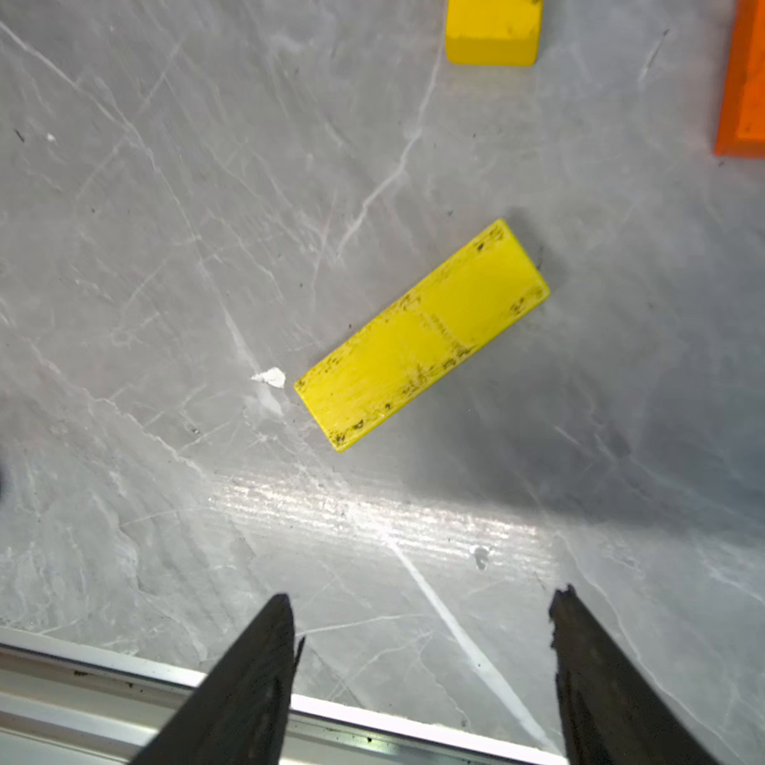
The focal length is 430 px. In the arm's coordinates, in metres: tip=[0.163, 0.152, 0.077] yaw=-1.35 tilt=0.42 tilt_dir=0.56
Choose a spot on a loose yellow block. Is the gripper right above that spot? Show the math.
Loose yellow block: pixel (422, 335)
Where the gripper would land: (454, 503)
Error right in the image ≈ -0.010 m
Error up in the image ≈ 0.059 m
Image right, in the arm's axes = (cos(yaw), sin(yaw)) = (cos(-1.35), sin(-1.35)) = (0.219, -0.976)
Image up, in the arm's axes = (-sin(yaw), cos(yaw)) = (0.976, 0.219)
Move = error right * image right + error up * image up = -0.010 * (0.219, -0.976) + 0.059 * (0.976, 0.219) = (0.055, 0.023) m
Goal = tip + move = (0.163, 0.152) + (0.055, 0.023) = (0.218, 0.175) m
Length of the move = sqrt(0.055^2 + 0.023^2) = 0.060 m
Lined up (within 0.02 m)? 0.060 >= 0.02, so no
